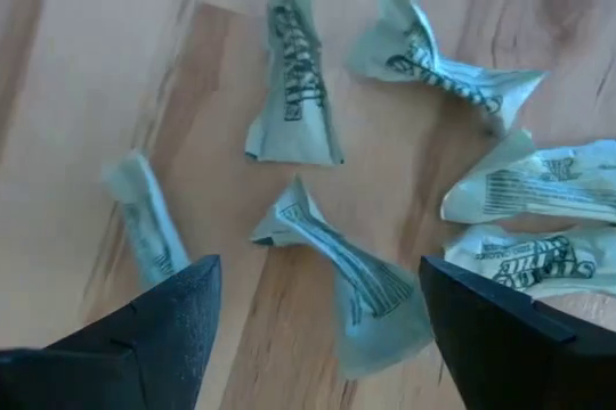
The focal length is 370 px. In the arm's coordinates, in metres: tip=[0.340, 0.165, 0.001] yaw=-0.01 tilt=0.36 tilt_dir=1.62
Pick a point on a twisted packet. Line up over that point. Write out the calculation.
Twisted packet: pixel (347, 273)
Spot straight below the gripper: (328, 269)
Error right in the image ≈ 0.004 m
Error up in the image ≈ 0.000 m
Image right, in the arm's axes = (cos(yaw), sin(yaw)) = (cos(-0.01), sin(-0.01)) = (1.000, -0.010)
Image up, in the arm's axes = (-sin(yaw), cos(yaw)) = (0.010, 1.000)
Move = error right × image right + error up × image up = 0.004 × (1.000, -0.010) + 0.000 × (0.010, 1.000) = (0.004, 0.000) m
New position = tip + move = (0.340, 0.165) + (0.004, 0.000) = (0.344, 0.165) m
Length of the move = √(0.004² + 0.000²) = 0.004 m
Lined up already (within 0.02 m)? 0.004 < 0.02, so yes
